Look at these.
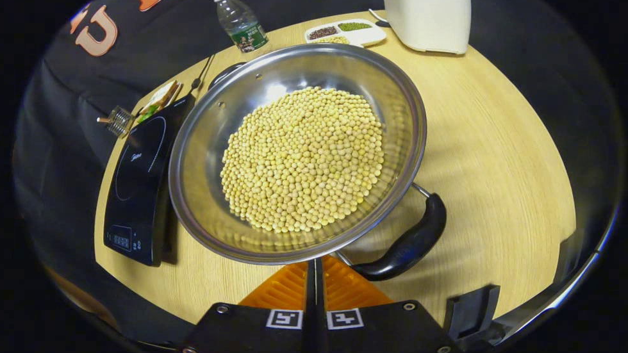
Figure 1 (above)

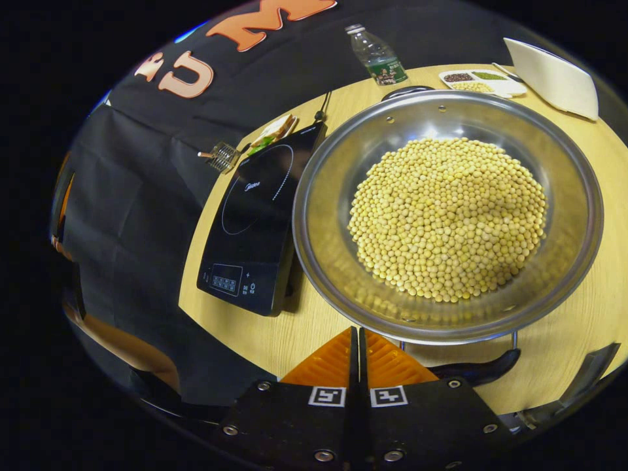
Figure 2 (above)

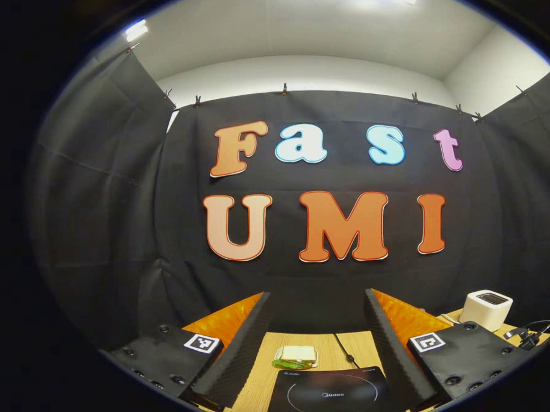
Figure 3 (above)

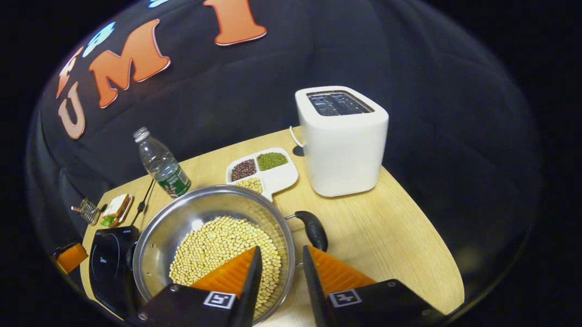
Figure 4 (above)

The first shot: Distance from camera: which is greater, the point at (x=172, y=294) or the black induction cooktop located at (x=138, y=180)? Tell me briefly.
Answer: I think the black induction cooktop located at (x=138, y=180).
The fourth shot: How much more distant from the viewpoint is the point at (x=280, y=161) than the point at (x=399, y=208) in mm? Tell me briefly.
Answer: About 159 millimeters.
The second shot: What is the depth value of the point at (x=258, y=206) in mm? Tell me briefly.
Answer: 296 millimeters from the camera.
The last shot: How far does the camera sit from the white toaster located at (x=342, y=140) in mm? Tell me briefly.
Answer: It's roughly 221 millimeters from the lens.
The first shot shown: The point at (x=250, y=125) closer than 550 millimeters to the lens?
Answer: Yes.
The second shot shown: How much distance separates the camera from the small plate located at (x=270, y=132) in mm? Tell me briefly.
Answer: 443 millimeters from the camera.
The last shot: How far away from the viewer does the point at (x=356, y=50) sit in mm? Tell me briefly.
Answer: 462 millimeters.
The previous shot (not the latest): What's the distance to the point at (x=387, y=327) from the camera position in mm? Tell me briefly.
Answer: The point at (x=387, y=327) sits about 70 millimeters away.
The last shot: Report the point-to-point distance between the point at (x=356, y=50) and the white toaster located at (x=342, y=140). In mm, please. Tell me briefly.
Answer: About 517 millimeters, straight-line.
